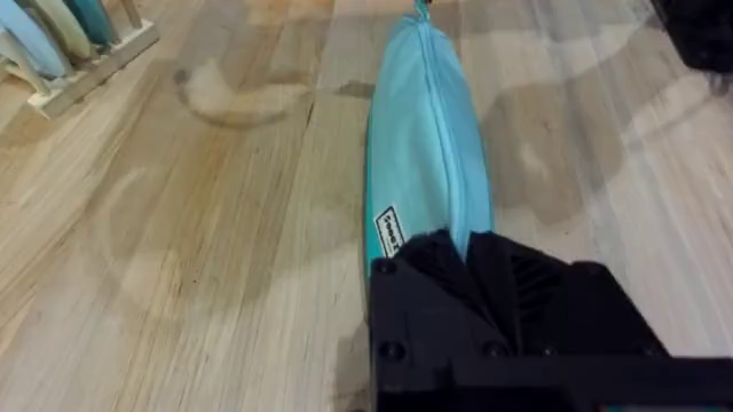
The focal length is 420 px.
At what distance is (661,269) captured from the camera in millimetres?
300

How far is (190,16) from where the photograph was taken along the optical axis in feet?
1.373

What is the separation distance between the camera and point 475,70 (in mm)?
408

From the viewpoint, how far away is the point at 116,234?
0.280 m

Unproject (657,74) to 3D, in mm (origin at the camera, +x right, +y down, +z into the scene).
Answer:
(304, -139, 429)

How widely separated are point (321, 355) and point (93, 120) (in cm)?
26.2

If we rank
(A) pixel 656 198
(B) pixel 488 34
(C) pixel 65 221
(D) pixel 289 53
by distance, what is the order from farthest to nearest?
1. (B) pixel 488 34
2. (D) pixel 289 53
3. (A) pixel 656 198
4. (C) pixel 65 221

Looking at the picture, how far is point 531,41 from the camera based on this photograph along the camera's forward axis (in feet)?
1.452

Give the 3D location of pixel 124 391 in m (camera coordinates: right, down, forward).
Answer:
(-0.131, 0.100, 0.228)

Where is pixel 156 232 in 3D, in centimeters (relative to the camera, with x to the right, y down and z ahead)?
(-14.0, 1.5, 28.3)

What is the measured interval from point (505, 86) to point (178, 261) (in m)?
0.324

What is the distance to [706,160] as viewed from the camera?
1.200ft

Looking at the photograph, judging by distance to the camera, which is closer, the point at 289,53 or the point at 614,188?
the point at 614,188

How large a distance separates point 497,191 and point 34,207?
33.4 cm

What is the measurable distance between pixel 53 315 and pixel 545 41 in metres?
0.491

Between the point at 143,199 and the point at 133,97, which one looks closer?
the point at 143,199

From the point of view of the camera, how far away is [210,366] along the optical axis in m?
0.239

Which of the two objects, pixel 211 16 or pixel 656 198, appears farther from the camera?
pixel 211 16

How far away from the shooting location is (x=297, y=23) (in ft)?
1.400

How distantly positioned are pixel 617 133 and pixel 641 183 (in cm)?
5.7

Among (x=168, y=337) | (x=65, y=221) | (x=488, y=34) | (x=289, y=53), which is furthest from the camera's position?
(x=488, y=34)

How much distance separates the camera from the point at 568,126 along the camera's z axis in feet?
1.232

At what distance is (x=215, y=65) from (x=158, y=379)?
27.1 cm
